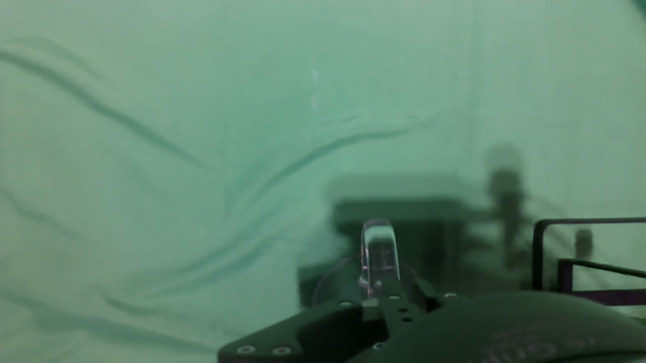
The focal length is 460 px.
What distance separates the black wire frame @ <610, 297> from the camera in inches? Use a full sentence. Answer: From the viewpoint of this photo, the black wire frame @ <610, 297> is 13.8 in away.
